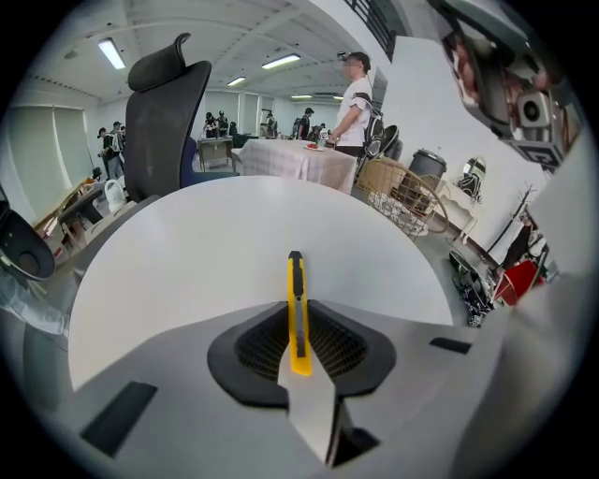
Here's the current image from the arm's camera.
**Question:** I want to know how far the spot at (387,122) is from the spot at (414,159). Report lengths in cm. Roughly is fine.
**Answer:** Straight line: 108 cm.

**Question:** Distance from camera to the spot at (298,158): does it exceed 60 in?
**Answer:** No.

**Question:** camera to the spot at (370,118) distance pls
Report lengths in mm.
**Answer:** Estimated at 885 mm.

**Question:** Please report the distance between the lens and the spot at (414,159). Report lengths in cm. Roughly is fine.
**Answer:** Its depth is about 189 cm.

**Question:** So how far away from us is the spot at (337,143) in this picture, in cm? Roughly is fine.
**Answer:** 105 cm.

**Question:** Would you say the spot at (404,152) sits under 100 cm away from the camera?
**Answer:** No.

